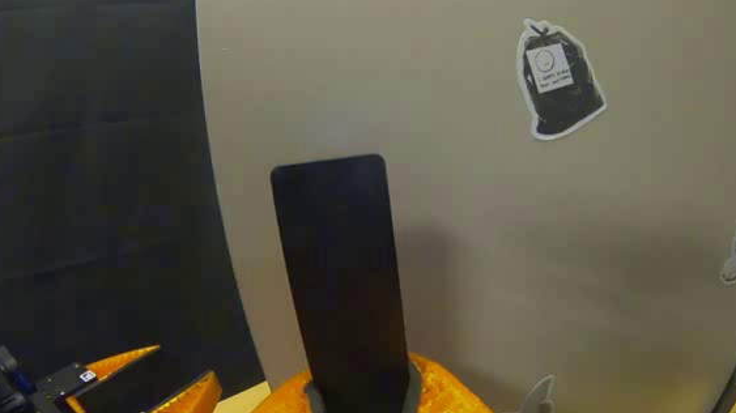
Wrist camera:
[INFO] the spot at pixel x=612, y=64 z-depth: 120 mm
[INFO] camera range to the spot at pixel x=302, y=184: 115 mm
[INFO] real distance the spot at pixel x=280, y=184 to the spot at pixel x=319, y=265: 29 mm
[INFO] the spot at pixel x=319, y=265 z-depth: 118 mm
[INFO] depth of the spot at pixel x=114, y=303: 832 mm
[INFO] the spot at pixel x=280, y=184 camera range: 115 mm
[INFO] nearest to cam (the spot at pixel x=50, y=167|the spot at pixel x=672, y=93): the spot at pixel x=672, y=93
